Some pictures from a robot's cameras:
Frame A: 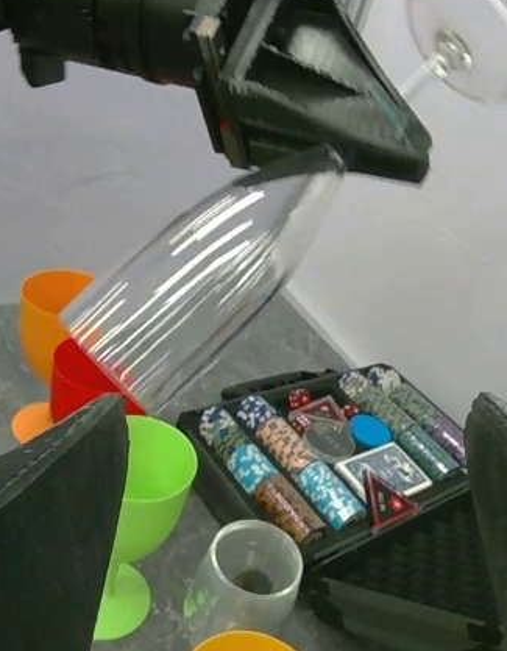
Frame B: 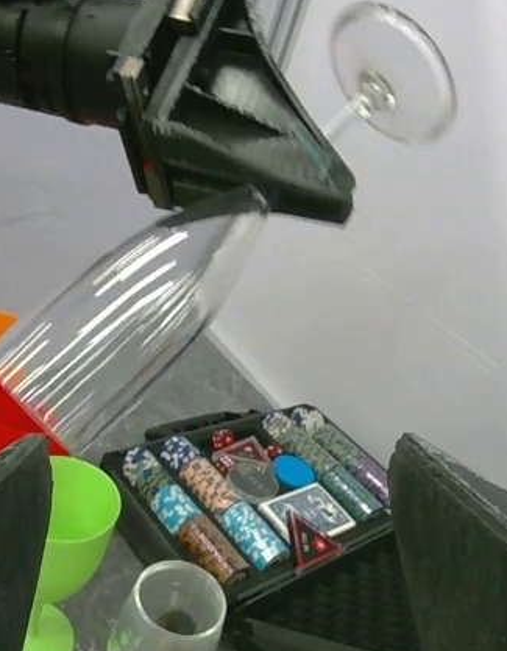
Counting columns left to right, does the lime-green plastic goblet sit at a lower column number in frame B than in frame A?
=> Yes.
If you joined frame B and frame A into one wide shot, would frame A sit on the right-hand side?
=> No.
